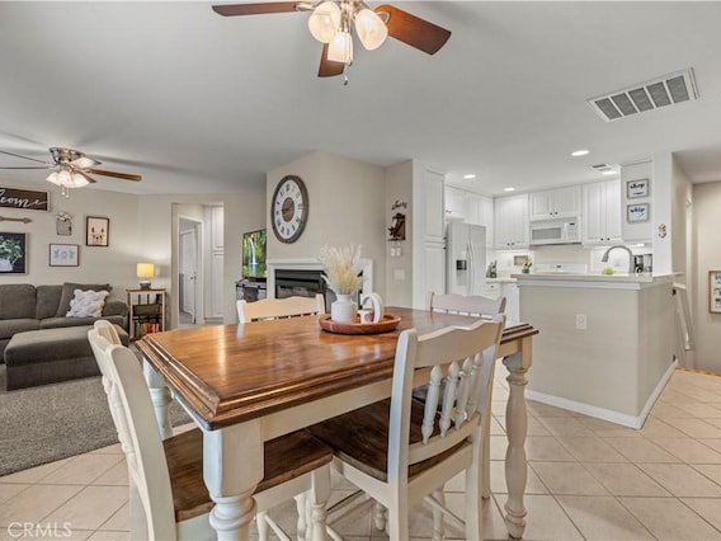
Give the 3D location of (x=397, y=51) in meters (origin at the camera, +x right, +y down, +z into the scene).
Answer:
(0.21, -1.21, 1.87)

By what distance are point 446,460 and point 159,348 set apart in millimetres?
965

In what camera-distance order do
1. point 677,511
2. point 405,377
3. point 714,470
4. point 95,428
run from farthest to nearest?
point 95,428 → point 714,470 → point 677,511 → point 405,377

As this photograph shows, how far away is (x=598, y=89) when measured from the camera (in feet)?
7.39

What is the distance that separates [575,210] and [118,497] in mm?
5739

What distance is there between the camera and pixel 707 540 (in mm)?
1369

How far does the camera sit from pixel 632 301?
2.36 metres

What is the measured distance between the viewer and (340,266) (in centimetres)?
139

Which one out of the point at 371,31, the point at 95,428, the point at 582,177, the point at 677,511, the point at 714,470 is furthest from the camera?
the point at 582,177

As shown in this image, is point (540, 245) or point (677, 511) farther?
point (540, 245)

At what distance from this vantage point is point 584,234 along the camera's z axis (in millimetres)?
4832

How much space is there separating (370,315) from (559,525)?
1249 mm

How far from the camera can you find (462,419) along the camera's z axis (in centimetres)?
105

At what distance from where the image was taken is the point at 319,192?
3.64m

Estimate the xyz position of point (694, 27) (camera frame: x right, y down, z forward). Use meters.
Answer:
(1.68, -1.22, 1.66)

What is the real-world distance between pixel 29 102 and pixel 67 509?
2.72m

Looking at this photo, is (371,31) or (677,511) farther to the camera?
(677,511)

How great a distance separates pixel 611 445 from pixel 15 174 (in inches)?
277

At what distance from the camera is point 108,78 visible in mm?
2194

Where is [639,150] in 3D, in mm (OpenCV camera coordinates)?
(2880, -1240, 3428)

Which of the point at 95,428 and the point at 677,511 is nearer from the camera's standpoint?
the point at 677,511

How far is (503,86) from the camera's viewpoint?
2233 millimetres

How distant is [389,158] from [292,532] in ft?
11.1
